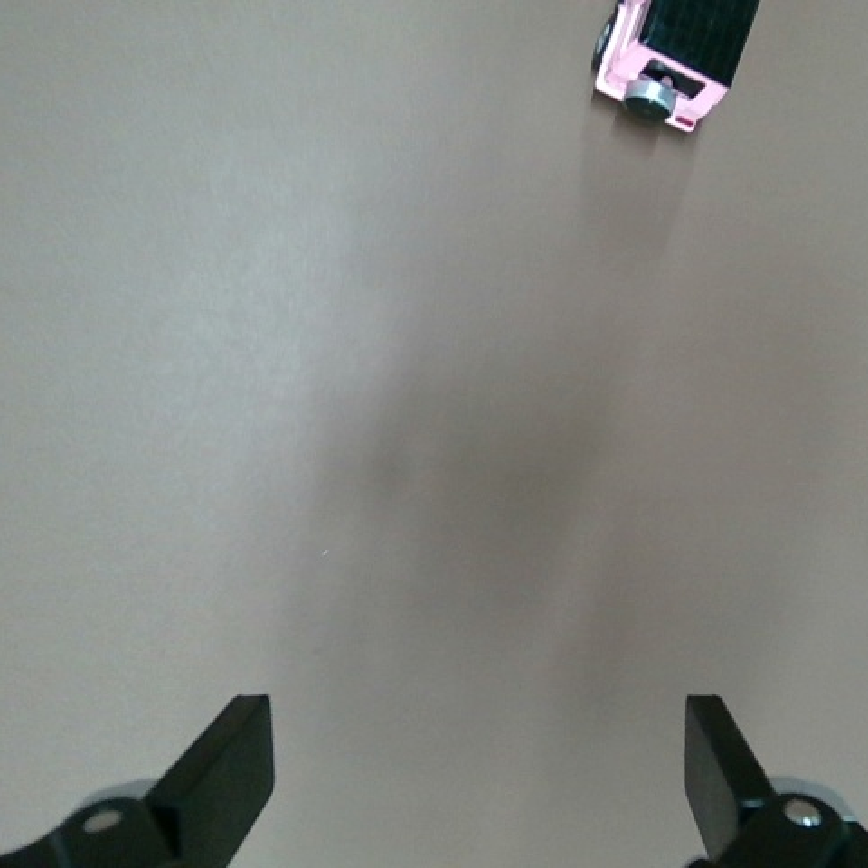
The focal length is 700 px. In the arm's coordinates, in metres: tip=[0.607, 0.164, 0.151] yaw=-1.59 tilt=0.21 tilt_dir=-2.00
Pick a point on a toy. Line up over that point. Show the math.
Toy: at (666, 58)
Where the gripper would land: (434, 526)
Offset right in the picture ≈ 0.096 m
Offset up in the picture ≈ 0.189 m
Picture right, in the arm's axes = (cos(yaw), sin(yaw)) = (cos(-1.59), sin(-1.59)) = (-0.019, -1.000)
Picture up, in the arm's axes = (-sin(yaw), cos(yaw)) = (1.000, -0.019)
Move = offset right × picture right + offset up × picture up = 0.096 × (-0.019, -1.000) + 0.189 × (1.000, -0.019) = (0.187, -0.100) m
New position = tip + move = (0.607, 0.164) + (0.187, -0.100) = (0.794, 0.064) m
Distance to move = √(0.187² + (-0.100)²) = 0.212 m
Lined up already (within 0.02 m)? 0.212 ≥ 0.02, so no
